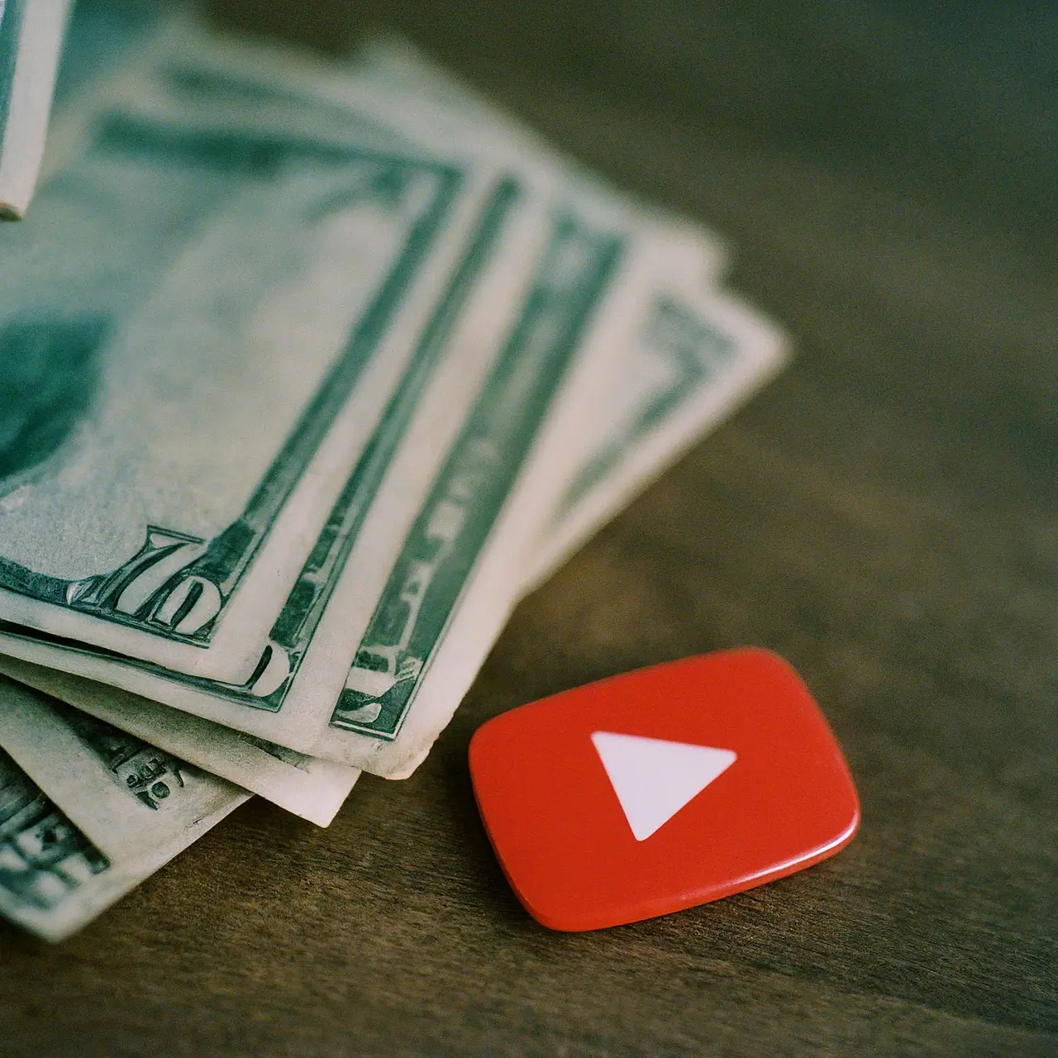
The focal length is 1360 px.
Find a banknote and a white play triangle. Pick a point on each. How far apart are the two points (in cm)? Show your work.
Banknote: pixel (664, 345), depth ≈ 17.5 cm
White play triangle: pixel (656, 775), depth ≈ 13.0 cm
Offset across the image ≈ 4.7 cm
Depth offset = 17.5 − 13.0 = 4.5 cm
Distance = √(offset across the image² + depth offset²) = √(4.7² + 4.5²) = 6.5 cm
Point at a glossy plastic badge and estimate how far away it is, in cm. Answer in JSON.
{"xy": [660, 789], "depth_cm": 12.9}
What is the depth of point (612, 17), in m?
0.216
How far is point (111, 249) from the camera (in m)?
0.160
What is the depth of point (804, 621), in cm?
15.1
